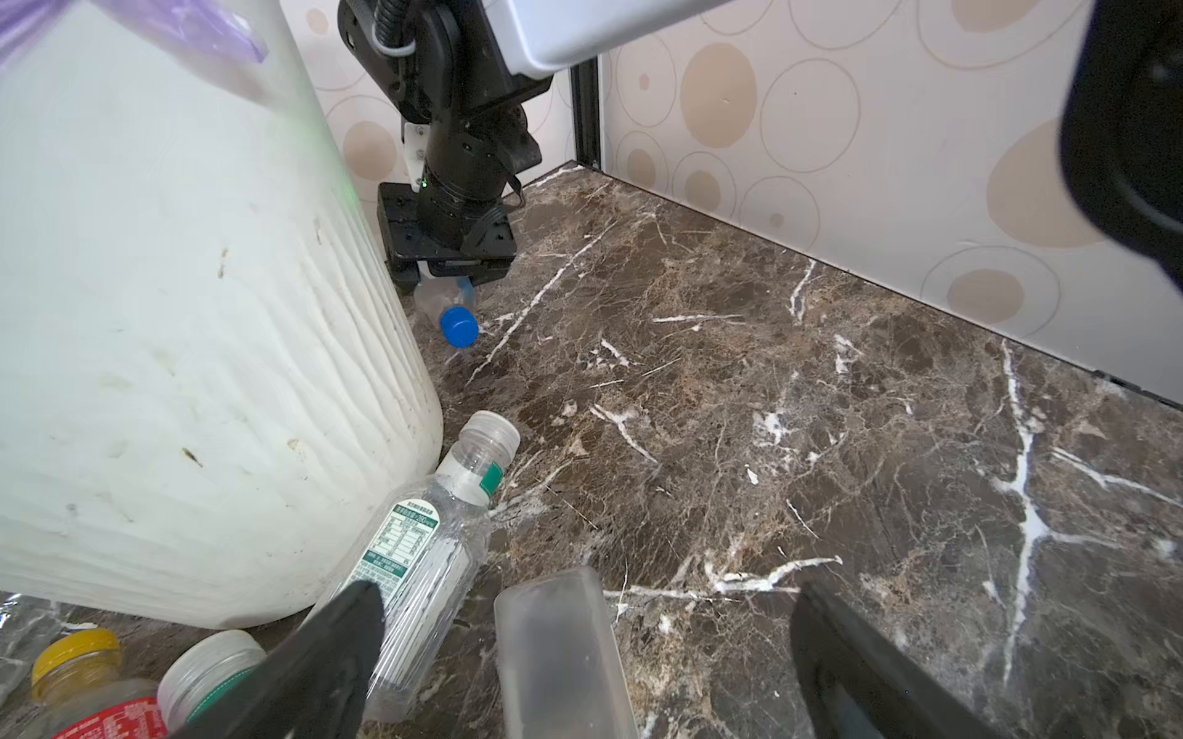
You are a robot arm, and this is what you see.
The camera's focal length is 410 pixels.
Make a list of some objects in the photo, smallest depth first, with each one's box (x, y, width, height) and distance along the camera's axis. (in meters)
white trash bin: [0, 0, 442, 628], 0.150 m
translucent plastic container: [157, 630, 109, 102], 0.206 m
clear plastic bottle: [311, 411, 209, 311], 0.222 m

